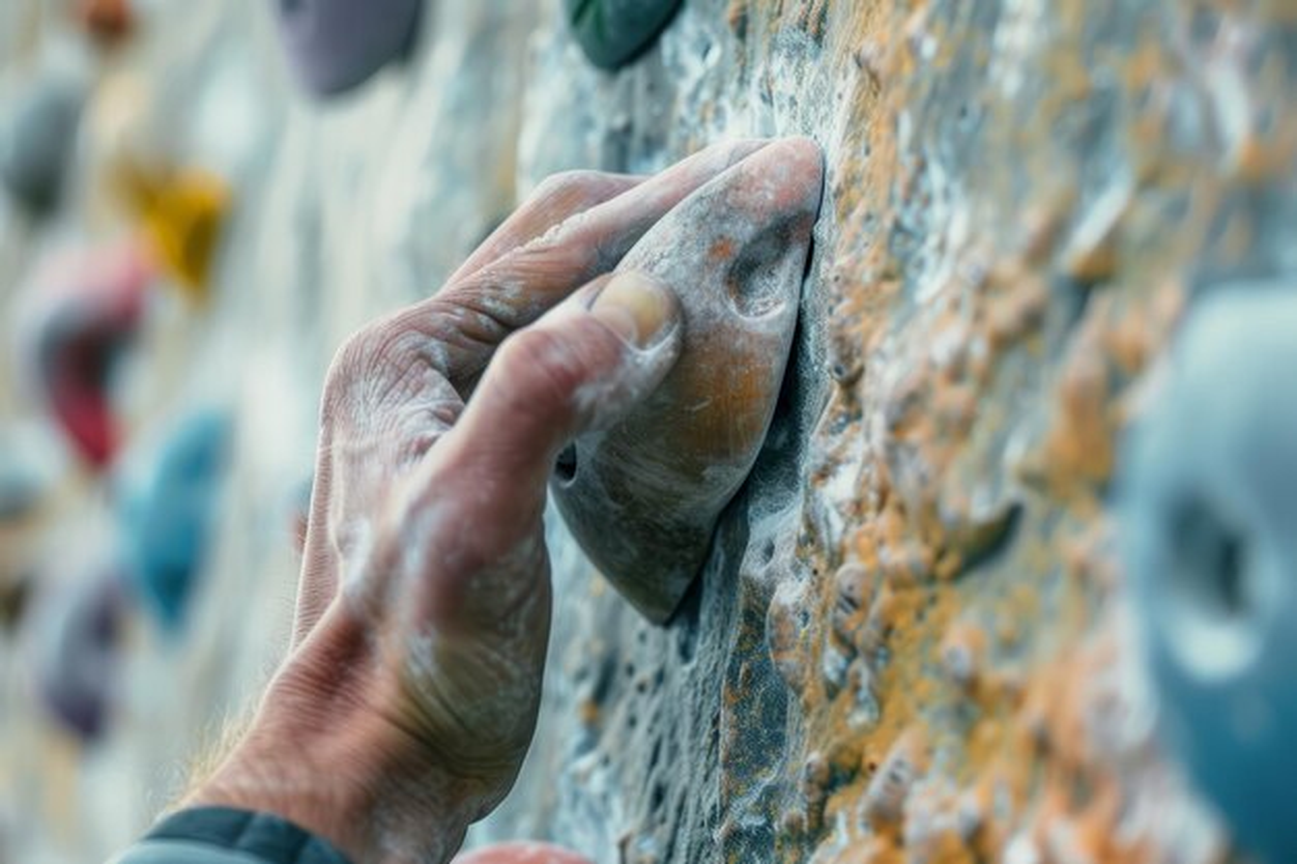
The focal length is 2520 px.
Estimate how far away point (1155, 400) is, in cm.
46.1
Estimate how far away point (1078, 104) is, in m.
0.488
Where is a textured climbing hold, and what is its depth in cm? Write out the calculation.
Location: (711, 380)
Opposite edges: (624, 591), (790, 139)
Size in the image = √((790 − 624)² + (591 − 139)²) = 482 px
Actual size ≈ 11.7 cm
Distance = focal length × actual size / size in the image = 2520 × 11.7 / 482 = 61.2 cm
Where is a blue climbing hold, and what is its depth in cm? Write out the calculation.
Location: (175, 512)
Opposite edges: (152, 612), (197, 413)
Size in the image = √((197 − 152)² + (612 − 413)²) = 204 px
Actual size ≈ 10.7 cm
Distance = focal length × actual size / size in the image = 2520 × 10.7 / 204 = 132.2 cm
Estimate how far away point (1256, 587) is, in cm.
44.2
